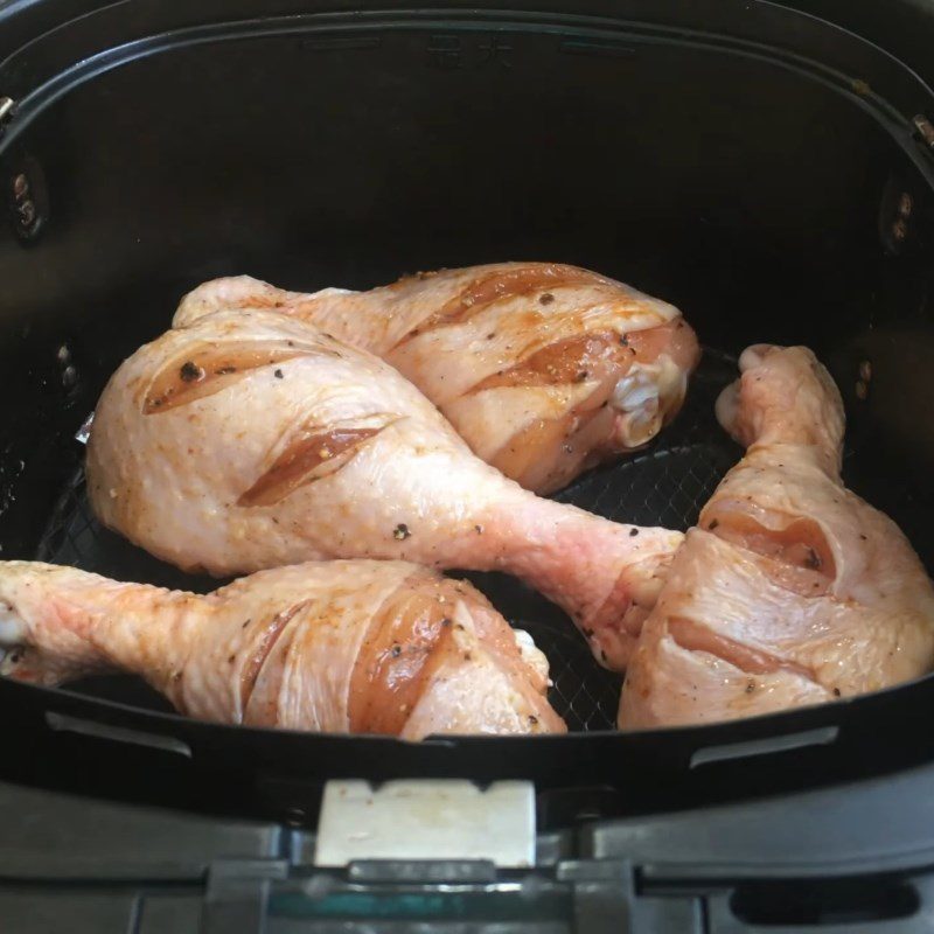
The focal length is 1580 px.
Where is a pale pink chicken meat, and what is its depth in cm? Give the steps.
Pixel: (335, 474)
Opposite edges: (102, 399), (657, 577)
Apparent size = √((657 − 102)² + (577 − 399)²) = 583 px
Actual size ≈ 13.2 cm
Distance = focal length × actual size ÷ apparent size = 1580 × 13.2 ÷ 583 = 35.8 cm
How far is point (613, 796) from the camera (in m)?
0.27
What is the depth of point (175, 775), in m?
0.27
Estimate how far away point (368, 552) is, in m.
0.36
